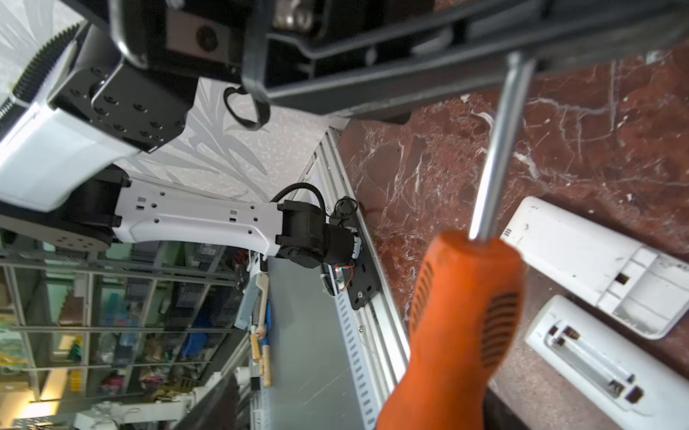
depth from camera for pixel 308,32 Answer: ~0.069 m
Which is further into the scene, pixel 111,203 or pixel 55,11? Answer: Pixel 55,11
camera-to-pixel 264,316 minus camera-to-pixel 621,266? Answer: ~0.540 m
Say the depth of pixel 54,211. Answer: ~0.274 m
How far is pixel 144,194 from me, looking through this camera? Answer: ~0.340 m
